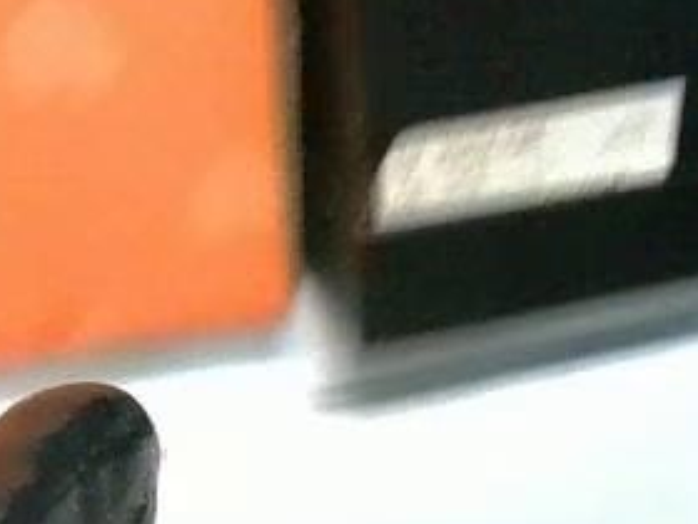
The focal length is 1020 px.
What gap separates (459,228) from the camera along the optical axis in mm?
217

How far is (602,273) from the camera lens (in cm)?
23.5

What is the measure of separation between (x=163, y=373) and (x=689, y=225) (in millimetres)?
128

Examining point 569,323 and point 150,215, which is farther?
point 569,323

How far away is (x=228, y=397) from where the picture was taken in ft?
0.796

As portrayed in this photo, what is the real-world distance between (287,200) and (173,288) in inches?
1.23

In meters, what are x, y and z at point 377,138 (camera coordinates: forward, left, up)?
(0.205, -0.006, 0.024)

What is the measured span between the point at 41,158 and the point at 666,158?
0.133 meters

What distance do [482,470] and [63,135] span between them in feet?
0.451

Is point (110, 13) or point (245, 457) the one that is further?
point (245, 457)

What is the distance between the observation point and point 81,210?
0.686 ft

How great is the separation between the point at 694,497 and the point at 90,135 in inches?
8.10

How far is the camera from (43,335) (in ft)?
0.710

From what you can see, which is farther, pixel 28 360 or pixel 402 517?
pixel 402 517

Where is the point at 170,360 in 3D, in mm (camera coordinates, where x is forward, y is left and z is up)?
(235, 41, -23)

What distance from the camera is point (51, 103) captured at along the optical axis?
0.201 meters

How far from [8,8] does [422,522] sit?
160mm

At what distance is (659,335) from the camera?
0.278 meters

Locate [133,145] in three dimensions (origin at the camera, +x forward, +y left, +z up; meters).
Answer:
(0.208, 0.042, 0.022)

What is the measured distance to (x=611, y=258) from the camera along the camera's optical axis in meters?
0.234

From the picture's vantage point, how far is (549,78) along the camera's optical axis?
0.689 ft
